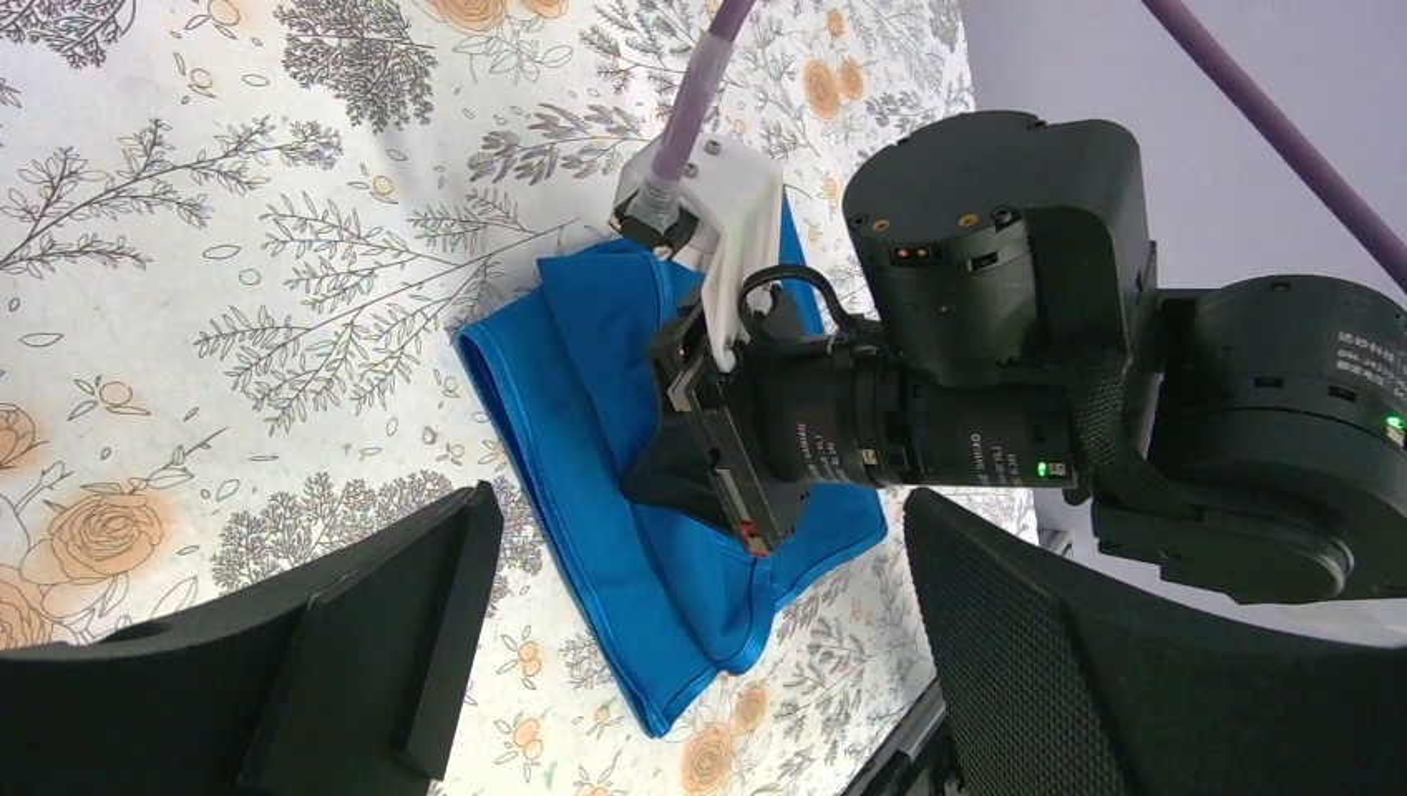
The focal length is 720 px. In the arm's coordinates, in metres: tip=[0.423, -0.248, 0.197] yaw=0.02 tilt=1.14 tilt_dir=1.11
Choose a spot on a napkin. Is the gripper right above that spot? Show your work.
Napkin: pixel (583, 417)
Where the gripper would land: (371, 473)
Offset right in the image: about 0.096 m
Offset up in the image: about 0.025 m
Image right, in the arm's axes = (cos(yaw), sin(yaw)) = (cos(0.02), sin(0.02)) = (1.000, 0.020)
Image up, in the arm's axes = (-sin(yaw), cos(yaw)) = (-0.020, 1.000)
Move = offset right * image right + offset up * image up = 0.096 * (1.000, 0.020) + 0.025 * (-0.020, 1.000) = (0.096, 0.027) m
Goal = tip + move = (0.423, -0.248) + (0.096, 0.027) = (0.519, -0.221) m
Distance to move = sqrt(0.096^2 + 0.027^2) = 0.100 m
Lined up (within 0.02 m)? 0.100 >= 0.02, so no
